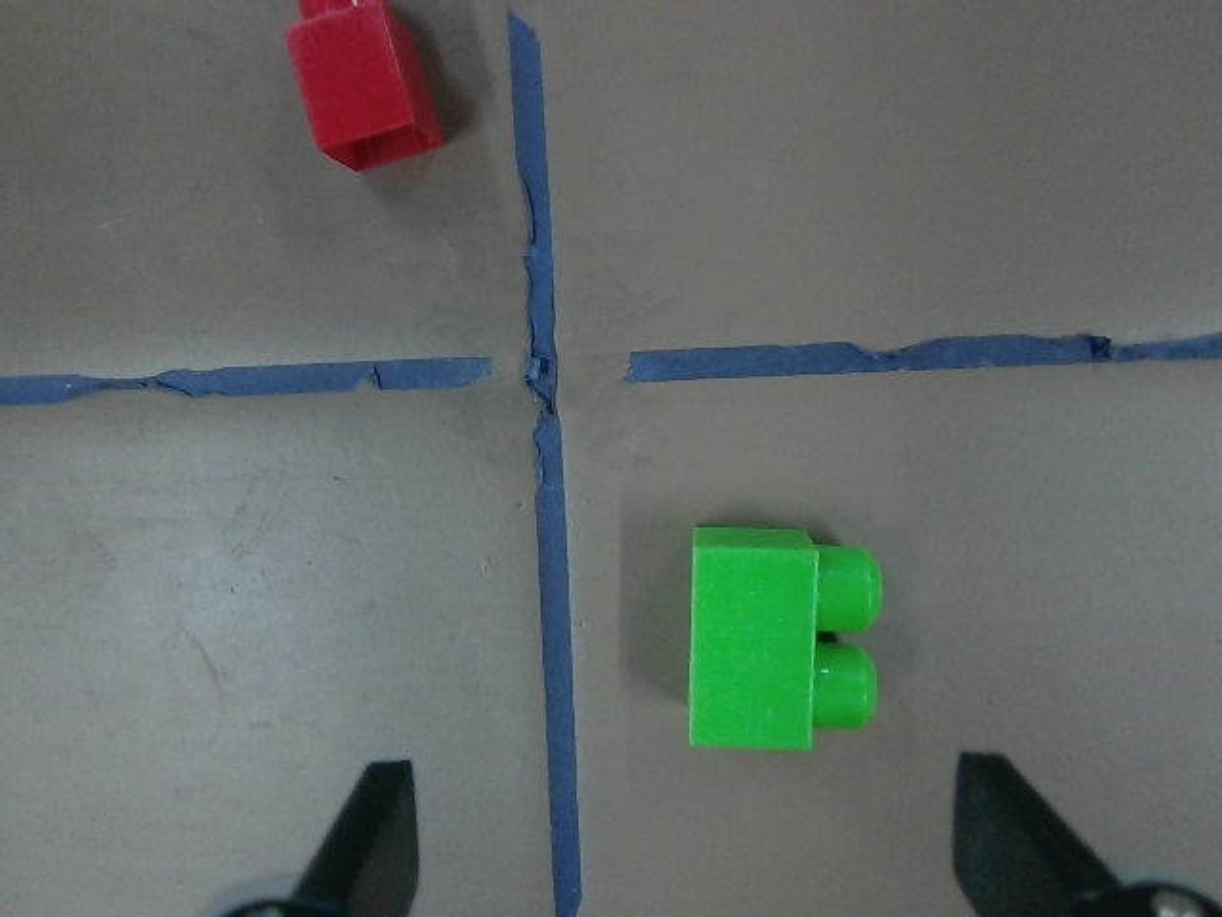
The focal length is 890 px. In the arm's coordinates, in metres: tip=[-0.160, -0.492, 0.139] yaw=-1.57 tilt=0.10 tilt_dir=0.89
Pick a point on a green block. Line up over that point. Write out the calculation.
Green block: pixel (770, 686)
Going straight down, the gripper lands at: (684, 607)
Offset right in the picture ≈ 0.026 m
Offset up in the picture ≈ -0.017 m
Picture right, in the arm's axes = (cos(yaw), sin(yaw)) = (cos(-1.57), sin(-1.57)) = (0.001, -1.000)
Picture up, in the arm's axes = (-sin(yaw), cos(yaw)) = (1.000, 0.001)
Move = offset right * picture right + offset up * picture up = 0.026 * (0.001, -1.000) + (-0.017) * (1.000, 0.001) = (-0.017, -0.026) m
Goal = tip + move = (-0.160, -0.492) + (-0.017, -0.026) = (-0.177, -0.518) m
Length of the move = sqrt((-0.017)^2 + (-0.026)^2) = 0.031 m
Already lined up (within 0.02 m)? 0.031 >= 0.02, so no
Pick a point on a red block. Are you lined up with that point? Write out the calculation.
Red block: pixel (354, 56)
Going straight down, the gripper lands at: (684, 607)
Offset right in the picture ≈ -0.092 m
Offset up in the picture ≈ 0.172 m
Picture right, in the arm's axes = (cos(yaw), sin(yaw)) = (cos(-1.57), sin(-1.57)) = (0.001, -1.000)
Picture up, in the arm's axes = (-sin(yaw), cos(yaw)) = (1.000, 0.001)
Move = offset right * picture right + offset up * picture up = -0.092 * (0.001, -1.000) + 0.172 * (1.000, 0.001) = (0.172, 0.092) m
Goal = tip + move = (-0.160, -0.492) + (0.172, 0.092) = (0.012, -0.400) m
Length of the move = sqrt(0.172^2 + 0.092^2) = 0.195 m
Lined up (within 0.02 m)? 0.195 >= 0.02, so no
